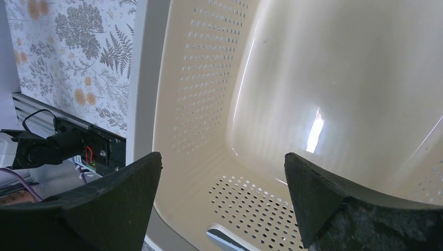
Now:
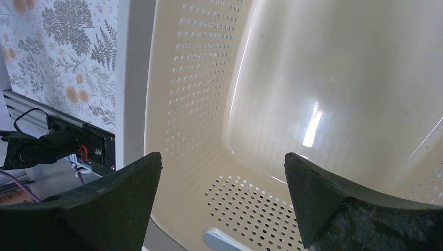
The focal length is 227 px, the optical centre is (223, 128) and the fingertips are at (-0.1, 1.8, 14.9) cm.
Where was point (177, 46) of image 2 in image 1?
[187, 46]
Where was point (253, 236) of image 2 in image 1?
[256, 233]
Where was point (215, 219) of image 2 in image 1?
[219, 216]
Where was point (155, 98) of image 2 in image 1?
[165, 95]
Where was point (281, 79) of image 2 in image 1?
[284, 83]
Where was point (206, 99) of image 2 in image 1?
[212, 99]
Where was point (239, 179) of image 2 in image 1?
[241, 179]
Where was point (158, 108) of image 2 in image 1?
[167, 106]
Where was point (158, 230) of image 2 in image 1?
[164, 225]
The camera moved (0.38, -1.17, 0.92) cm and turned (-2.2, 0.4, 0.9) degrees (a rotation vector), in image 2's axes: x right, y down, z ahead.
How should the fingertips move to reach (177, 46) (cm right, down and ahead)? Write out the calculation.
Match in image 1: (187, 46)
Lens distortion: small
With the camera's turn undone = (187, 46) rotated by (2.2, -0.4, -0.9) degrees = (183, 37)
Disparity in y = 37 - 46 = -9 px, too small to triangulate
Depth by eye ≈ 19.2 cm
Right of the camera = (x - centre x) * depth / focal length = (177 - 223) * 19.2 / 227 = -3.9 cm
Down from the camera = (y - centre y) * depth / focal length = (46 - 128) * 19.2 / 227 = -6.9 cm
Offset = (right, down, depth) - fingertips = (-3.9, -6.9, 19.2) - (-0.1, 1.8, 14.9) = (-3.8, -8.7, 4.3) cm
Would the fingertips close on that exact spot? no
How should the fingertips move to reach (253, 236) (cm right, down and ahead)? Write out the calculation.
Match in image 1: (256, 233)
Lens distortion: small
With the camera's turn undone = (256, 233) rotated by (2.2, -0.4, -0.9) degrees = (255, 222)
Disparity in y = 222 - 236 = -14 px
Pixels from centre = 222 - 128 = 94 px
Depth = (focal length * move down - pixels from centre * move ahead) / disparity = (227 * (-1.17) - 94 * 0.92) / (-14) = (-265.59 - 86.48) / (-14) = -352.07 / (-14) = 25.1 cm
Right of the camera = (x - centre x) * depth / focal length = (253 - 223) * 25.1 / 227 = 3.3 cm
Down from the camera = (y - centre y) * depth / focal length = (236 - 128) * 25.1 / 227 = 11.9 cm
Offset = (right, down, depth) - fingertips = (3.3, 11.9, 25.1) - (-0.1, 1.8, 14.9) = (3.4, 10.1, 10.2) cm
Would the fingertips close on that exact spot? no
